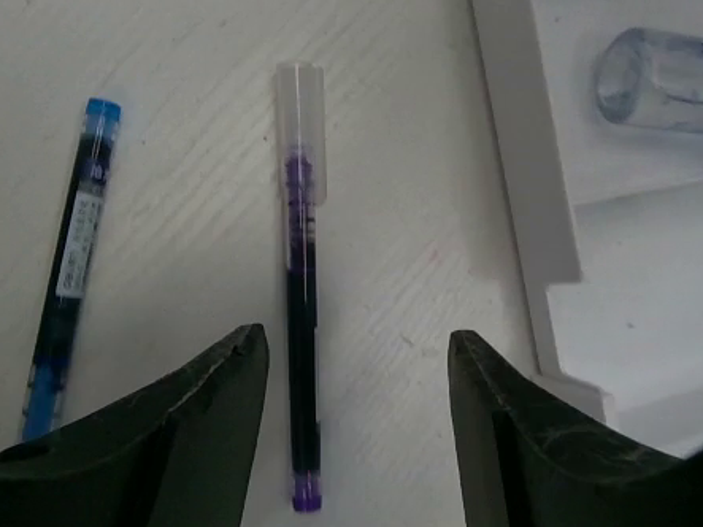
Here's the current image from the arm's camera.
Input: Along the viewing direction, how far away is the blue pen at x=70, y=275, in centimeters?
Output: 18.0 cm
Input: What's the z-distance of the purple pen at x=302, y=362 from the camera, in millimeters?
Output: 197 mm
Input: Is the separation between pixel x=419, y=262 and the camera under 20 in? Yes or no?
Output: Yes
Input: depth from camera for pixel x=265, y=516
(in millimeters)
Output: 199 mm
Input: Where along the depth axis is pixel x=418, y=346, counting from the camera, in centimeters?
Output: 21.0 cm
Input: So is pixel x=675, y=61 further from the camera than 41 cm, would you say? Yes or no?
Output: No
